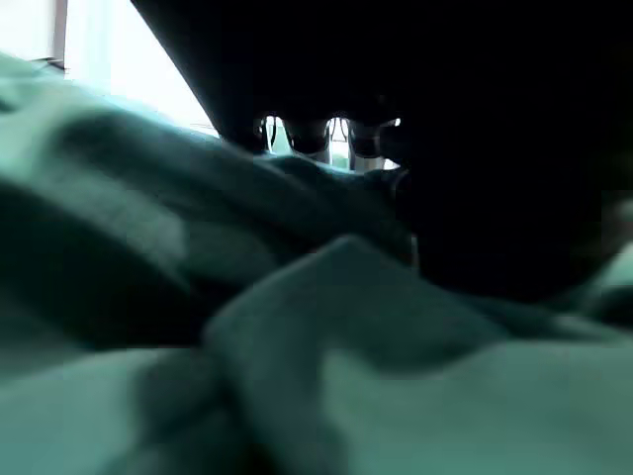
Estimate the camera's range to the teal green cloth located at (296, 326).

Maybe 5.6 centimetres.

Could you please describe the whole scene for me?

Rumpled green fabric fills the lower part of the view, with soft folds and some blur. A large, very dark shape covers much of the upper right, and bright light comes in at the upper left.

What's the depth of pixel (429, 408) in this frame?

Depth: 4.7 centimetres.

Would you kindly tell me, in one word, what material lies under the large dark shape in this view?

Fabric

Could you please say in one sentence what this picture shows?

It is a close, blurry view of crumpled greenish cloth beneath a large dark shape, with bright light behind.

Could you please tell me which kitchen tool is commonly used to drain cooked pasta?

A colander

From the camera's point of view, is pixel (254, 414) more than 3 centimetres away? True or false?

True

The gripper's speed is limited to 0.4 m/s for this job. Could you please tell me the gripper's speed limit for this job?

0.4 m/s

